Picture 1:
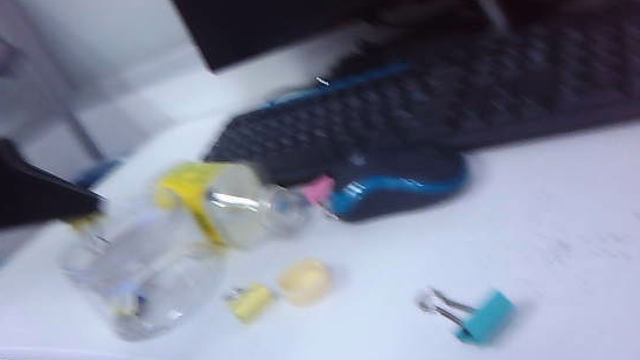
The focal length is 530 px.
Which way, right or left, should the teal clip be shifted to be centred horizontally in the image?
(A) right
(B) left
B
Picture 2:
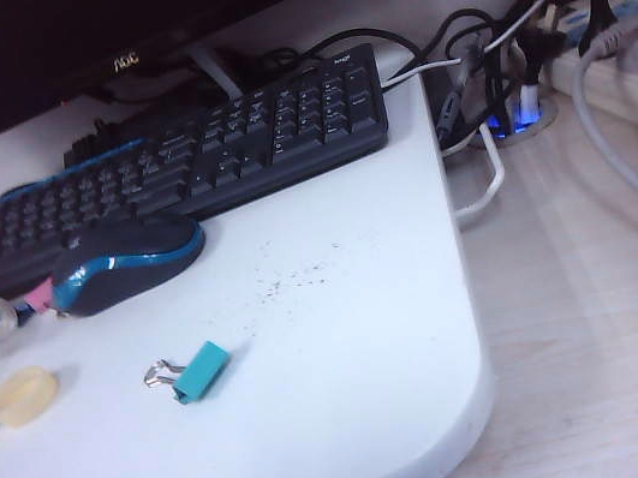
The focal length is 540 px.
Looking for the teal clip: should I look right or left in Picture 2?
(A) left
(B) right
A
